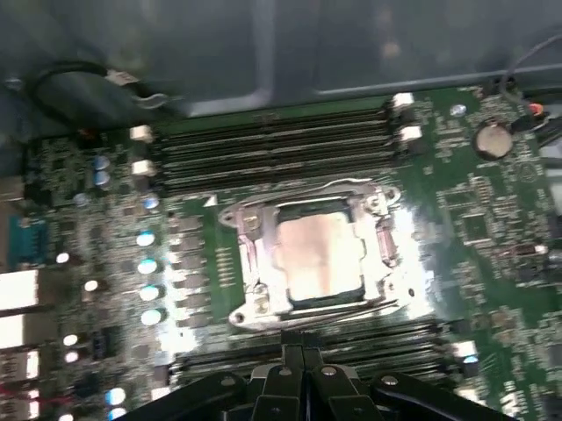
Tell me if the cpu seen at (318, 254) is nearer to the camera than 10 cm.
Nope
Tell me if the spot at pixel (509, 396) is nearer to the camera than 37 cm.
Yep
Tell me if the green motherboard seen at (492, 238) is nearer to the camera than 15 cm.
Nope
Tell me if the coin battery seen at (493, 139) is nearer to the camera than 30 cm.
Yep
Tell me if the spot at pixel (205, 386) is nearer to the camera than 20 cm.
Yep
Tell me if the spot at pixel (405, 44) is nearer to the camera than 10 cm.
Nope
